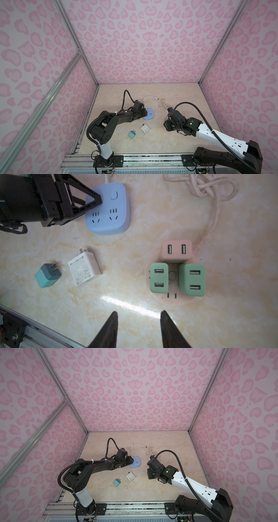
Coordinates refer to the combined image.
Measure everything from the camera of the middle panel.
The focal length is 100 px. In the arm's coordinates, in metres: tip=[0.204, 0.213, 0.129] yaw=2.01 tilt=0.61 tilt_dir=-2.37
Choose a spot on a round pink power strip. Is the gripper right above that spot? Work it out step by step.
Round pink power strip: at (171, 300)
Spot straight below the gripper: (150, 293)
Error right in the picture ≈ 0.039 m
Error up in the picture ≈ -0.005 m
Picture right, in the arm's axes = (cos(yaw), sin(yaw)) = (cos(2.01), sin(2.01)) = (-0.425, 0.905)
Picture up, in the arm's axes = (-sin(yaw), cos(yaw)) = (-0.905, -0.425)
Move = error right × picture right + error up × picture up = 0.039 × (-0.425, 0.905) + (-0.005) × (-0.905, -0.425) = (-0.012, 0.037) m
New position = tip + move = (0.204, 0.213) + (-0.012, 0.037) = (0.192, 0.250) m
Distance to move = √((-0.012)² + 0.037²) = 0.039 m
Lined up (within 0.02 m)? 0.039 ≥ 0.02, so no
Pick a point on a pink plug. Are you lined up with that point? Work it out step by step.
Pink plug: at (175, 251)
Spot straight below the gripper: (150, 293)
Error right in the picture ≈ 0.043 m
Error up in the picture ≈ 0.068 m
Picture right, in the arm's axes = (cos(yaw), sin(yaw)) = (cos(2.01), sin(2.01)) = (-0.425, 0.905)
Picture up, in the arm's axes = (-sin(yaw), cos(yaw)) = (-0.905, -0.425)
Move = error right × picture right + error up × picture up = 0.043 × (-0.425, 0.905) + 0.068 × (-0.905, -0.425) = (-0.080, 0.010) m
New position = tip + move = (0.204, 0.213) + (-0.080, 0.010) = (0.124, 0.223) m
Distance to move = √((-0.080)² + 0.010²) = 0.081 m
Lined up (within 0.02 m)? 0.081 ≥ 0.02, so no
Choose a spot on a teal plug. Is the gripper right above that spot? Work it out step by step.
Teal plug: at (47, 275)
Spot straight below the gripper: (150, 293)
Error right in the picture ≈ -0.250 m
Error up in the picture ≈ 0.035 m
Picture right, in the arm's axes = (cos(yaw), sin(yaw)) = (cos(2.01), sin(2.01)) = (-0.425, 0.905)
Picture up, in the arm's axes = (-sin(yaw), cos(yaw)) = (-0.905, -0.425)
Move = error right × picture right + error up × picture up = -0.250 × (-0.425, 0.905) + 0.035 × (-0.905, -0.425) = (0.075, -0.241) m
New position = tip + move = (0.204, 0.213) + (0.075, -0.241) = (0.279, -0.028) m
Distance to move = √(0.075² + (-0.241)²) = 0.252 m
Lined up (within 0.02 m)? 0.252 ≥ 0.02, so no
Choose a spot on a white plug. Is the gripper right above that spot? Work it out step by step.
White plug: at (84, 268)
Spot straight below the gripper: (150, 293)
Error right in the picture ≈ -0.139 m
Error up in the picture ≈ 0.049 m
Picture right, in the arm's axes = (cos(yaw), sin(yaw)) = (cos(2.01), sin(2.01)) = (-0.425, 0.905)
Picture up, in the arm's axes = (-sin(yaw), cos(yaw)) = (-0.905, -0.425)
Move = error right × picture right + error up × picture up = -0.139 × (-0.425, 0.905) + 0.049 × (-0.905, -0.425) = (0.015, -0.147) m
New position = tip + move = (0.204, 0.213) + (0.015, -0.147) = (0.219, 0.066) m
Distance to move = √(0.015² + (-0.147)²) = 0.148 m
Lined up (within 0.02 m)? 0.148 ≥ 0.02, so no
